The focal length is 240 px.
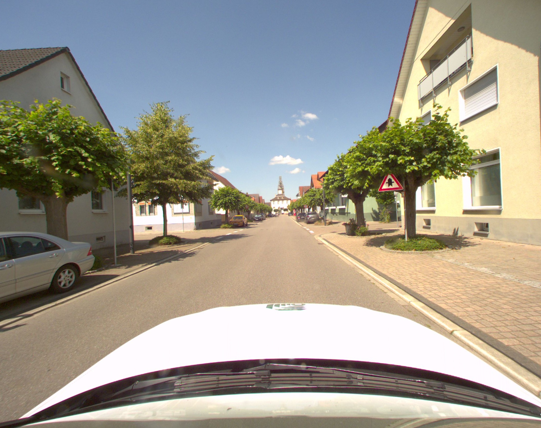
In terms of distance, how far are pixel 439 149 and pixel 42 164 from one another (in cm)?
1114

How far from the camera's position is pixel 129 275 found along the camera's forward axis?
7094 mm

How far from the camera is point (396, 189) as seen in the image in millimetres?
8171

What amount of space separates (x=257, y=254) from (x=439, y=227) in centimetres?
926

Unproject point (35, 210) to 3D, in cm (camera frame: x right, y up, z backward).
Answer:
(-969, 14, -1049)

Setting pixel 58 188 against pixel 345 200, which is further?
pixel 345 200

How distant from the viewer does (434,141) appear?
268 inches

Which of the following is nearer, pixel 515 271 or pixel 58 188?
pixel 515 271

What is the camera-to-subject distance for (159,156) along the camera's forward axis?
13332mm

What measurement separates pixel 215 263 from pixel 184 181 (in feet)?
20.6

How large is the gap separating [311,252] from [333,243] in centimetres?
277

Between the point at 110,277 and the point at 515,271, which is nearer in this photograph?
the point at 515,271

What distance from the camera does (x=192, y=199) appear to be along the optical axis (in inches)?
603

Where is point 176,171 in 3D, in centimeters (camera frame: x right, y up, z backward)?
(-517, 229, -1356)

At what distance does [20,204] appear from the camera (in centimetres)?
980

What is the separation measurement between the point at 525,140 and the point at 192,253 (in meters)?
12.6

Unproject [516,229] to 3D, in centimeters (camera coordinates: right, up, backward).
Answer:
(820, -52, -758)

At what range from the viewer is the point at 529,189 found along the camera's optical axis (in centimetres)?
708

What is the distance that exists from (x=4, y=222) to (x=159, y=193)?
5.76 metres

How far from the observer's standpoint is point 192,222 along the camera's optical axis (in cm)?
2830

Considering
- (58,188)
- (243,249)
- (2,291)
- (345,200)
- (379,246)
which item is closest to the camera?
(2,291)

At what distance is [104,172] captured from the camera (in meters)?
8.03

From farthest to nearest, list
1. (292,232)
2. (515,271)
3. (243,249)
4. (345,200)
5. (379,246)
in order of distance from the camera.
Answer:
1. (345,200)
2. (292,232)
3. (243,249)
4. (379,246)
5. (515,271)
